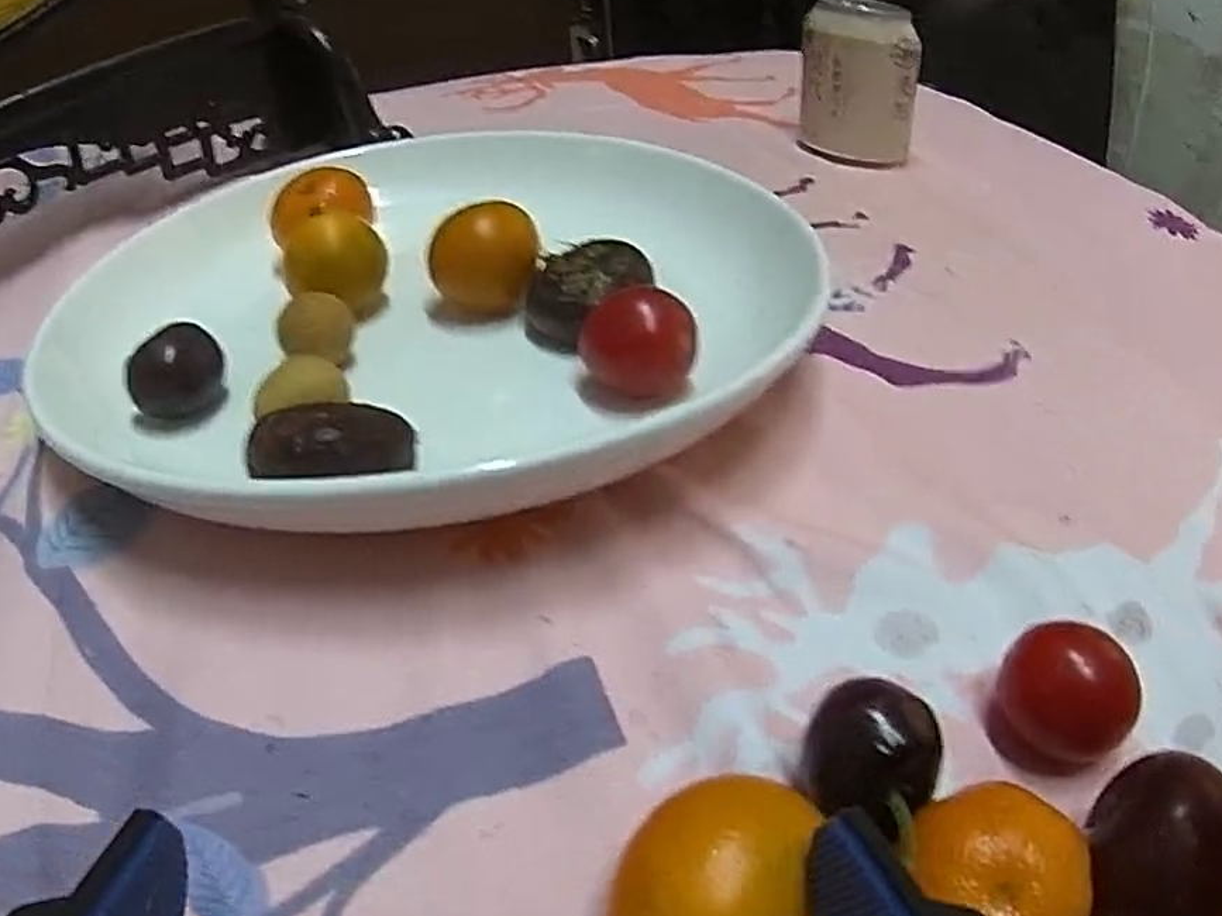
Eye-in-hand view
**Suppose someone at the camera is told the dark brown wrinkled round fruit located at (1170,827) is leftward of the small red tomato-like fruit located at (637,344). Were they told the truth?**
no

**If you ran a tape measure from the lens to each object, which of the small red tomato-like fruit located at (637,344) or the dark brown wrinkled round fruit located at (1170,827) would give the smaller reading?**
the dark brown wrinkled round fruit

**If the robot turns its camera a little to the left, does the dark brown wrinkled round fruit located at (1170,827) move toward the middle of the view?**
no

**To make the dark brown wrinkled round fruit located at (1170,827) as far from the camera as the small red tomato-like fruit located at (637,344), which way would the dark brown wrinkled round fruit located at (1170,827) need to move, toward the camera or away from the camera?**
away from the camera

